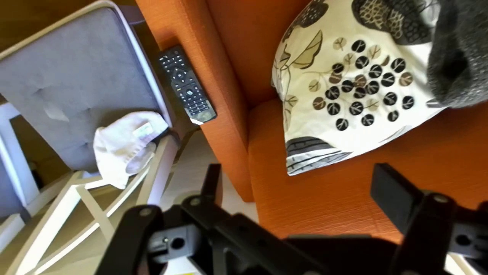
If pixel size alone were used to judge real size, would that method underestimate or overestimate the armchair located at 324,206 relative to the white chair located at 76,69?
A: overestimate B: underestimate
A
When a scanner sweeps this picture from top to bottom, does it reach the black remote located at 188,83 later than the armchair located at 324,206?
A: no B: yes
A
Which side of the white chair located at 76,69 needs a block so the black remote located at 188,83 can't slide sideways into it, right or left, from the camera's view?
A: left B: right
B
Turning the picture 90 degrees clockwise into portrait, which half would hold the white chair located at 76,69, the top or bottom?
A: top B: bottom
A
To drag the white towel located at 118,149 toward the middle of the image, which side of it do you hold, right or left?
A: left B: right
B
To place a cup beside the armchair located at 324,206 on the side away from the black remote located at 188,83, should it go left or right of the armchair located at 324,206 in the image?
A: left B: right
B
